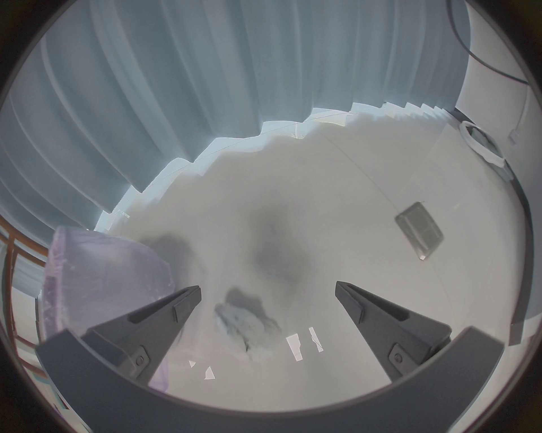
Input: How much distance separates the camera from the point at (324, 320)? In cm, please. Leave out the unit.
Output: 19.6
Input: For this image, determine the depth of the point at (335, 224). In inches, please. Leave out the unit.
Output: 10.6
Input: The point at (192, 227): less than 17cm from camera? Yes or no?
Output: no
